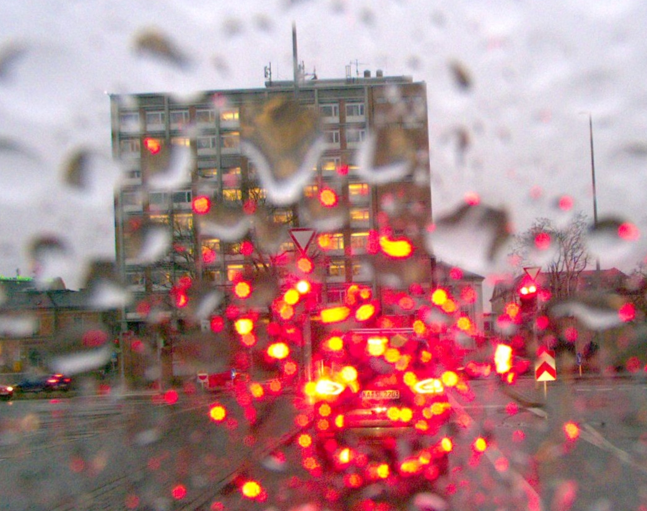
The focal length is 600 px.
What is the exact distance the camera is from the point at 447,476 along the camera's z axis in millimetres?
7020

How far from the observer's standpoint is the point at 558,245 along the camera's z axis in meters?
17.5

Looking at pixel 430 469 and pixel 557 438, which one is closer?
pixel 430 469

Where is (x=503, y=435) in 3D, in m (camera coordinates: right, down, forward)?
(4.61, 4.48, 14.32)

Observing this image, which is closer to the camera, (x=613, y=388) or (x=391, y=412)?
(x=391, y=412)

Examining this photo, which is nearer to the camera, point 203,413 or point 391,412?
point 391,412

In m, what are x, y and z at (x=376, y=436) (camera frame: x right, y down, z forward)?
(0.69, 2.25, 7.35)

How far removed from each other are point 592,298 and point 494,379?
3.18m

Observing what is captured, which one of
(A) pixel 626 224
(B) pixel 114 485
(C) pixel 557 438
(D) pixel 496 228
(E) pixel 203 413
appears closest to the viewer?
(B) pixel 114 485

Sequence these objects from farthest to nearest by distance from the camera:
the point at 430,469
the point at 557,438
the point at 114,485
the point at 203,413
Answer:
the point at 203,413, the point at 557,438, the point at 430,469, the point at 114,485

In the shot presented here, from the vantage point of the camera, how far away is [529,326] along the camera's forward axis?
1470cm

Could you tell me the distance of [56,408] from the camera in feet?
197

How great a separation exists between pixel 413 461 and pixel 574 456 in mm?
8414

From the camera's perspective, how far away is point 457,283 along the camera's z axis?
18430 mm

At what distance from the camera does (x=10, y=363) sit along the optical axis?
194ft

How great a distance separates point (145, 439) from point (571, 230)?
24487 millimetres

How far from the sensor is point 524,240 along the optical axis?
17.9m

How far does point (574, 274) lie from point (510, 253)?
12.0ft

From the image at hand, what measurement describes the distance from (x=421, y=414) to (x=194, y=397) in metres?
26.4

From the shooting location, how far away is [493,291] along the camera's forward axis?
18.1 m

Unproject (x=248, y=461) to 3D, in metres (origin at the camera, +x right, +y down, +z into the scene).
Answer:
(-0.92, 2.60, 7.60)

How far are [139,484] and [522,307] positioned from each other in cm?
1097

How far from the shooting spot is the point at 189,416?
31610 mm
